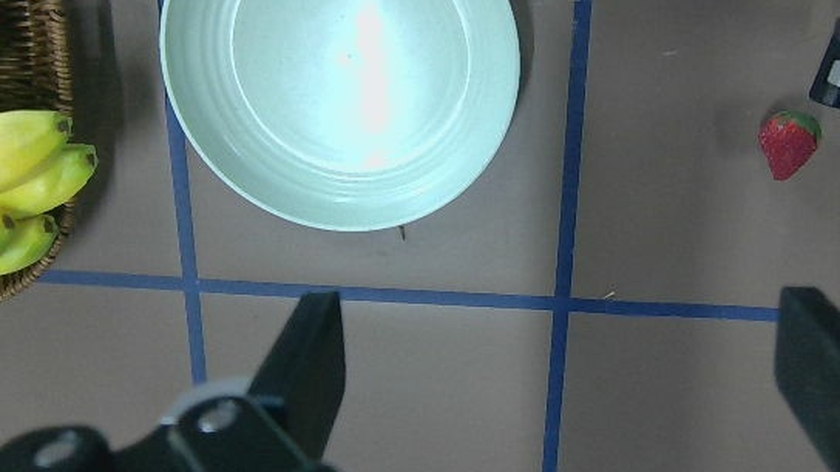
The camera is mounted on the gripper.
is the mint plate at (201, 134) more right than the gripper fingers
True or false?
false
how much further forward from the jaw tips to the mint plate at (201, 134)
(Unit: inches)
9.9 in
